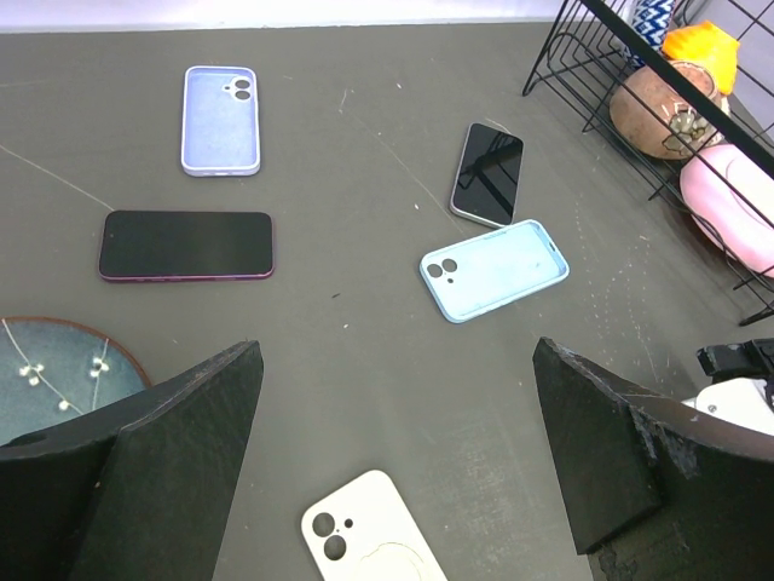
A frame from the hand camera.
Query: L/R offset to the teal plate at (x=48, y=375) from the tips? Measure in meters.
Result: Left: 0.262 metres
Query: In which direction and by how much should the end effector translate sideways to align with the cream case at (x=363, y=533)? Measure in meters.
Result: Left: 0.023 metres
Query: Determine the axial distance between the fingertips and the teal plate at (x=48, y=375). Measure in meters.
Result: ~0.095 metres
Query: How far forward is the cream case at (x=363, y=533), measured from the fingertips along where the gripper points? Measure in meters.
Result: ~0.005 metres
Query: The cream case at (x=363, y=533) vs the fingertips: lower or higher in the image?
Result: Lower
